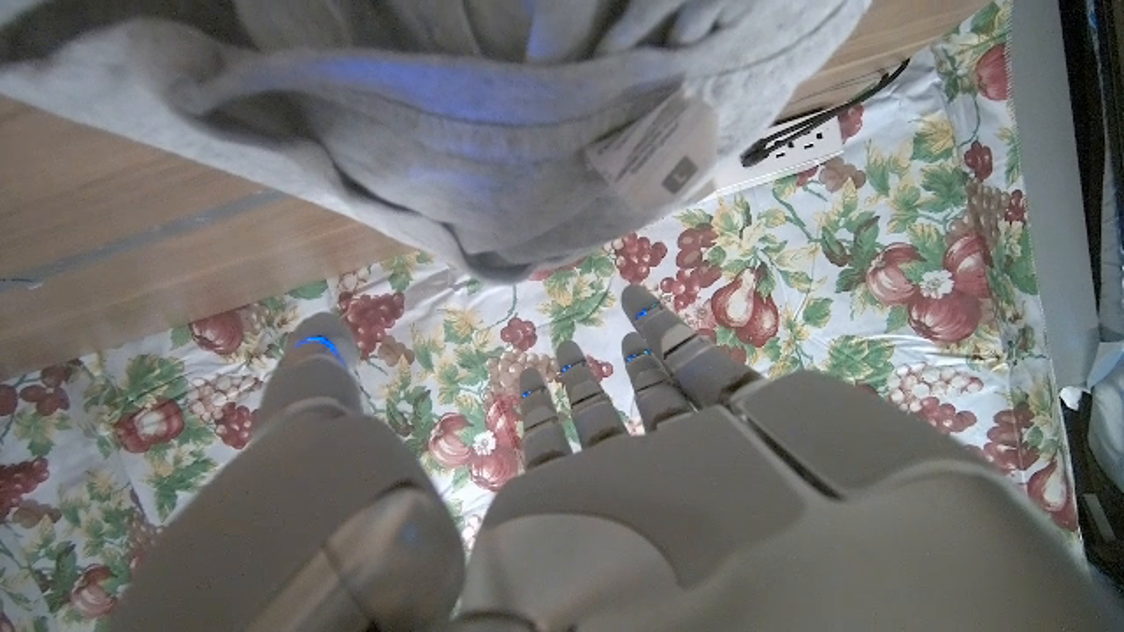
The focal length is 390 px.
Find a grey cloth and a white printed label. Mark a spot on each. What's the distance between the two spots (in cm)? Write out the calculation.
Grey cloth: at (415, 111), depth ~ 8.0 cm
White printed label: at (654, 160), depth ~ 8.3 cm
Gap across the image ~ 5.1 cm
Depth gap = 8.3 - 8.0 = 0.3 cm
Distance = sqrt(gap across the image**2 + depth gap**2) = sqrt(5.1**2 + 0.3**2) = 5.1 cm
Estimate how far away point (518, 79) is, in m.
0.07
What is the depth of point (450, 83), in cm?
7.5
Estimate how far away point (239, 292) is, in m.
0.45
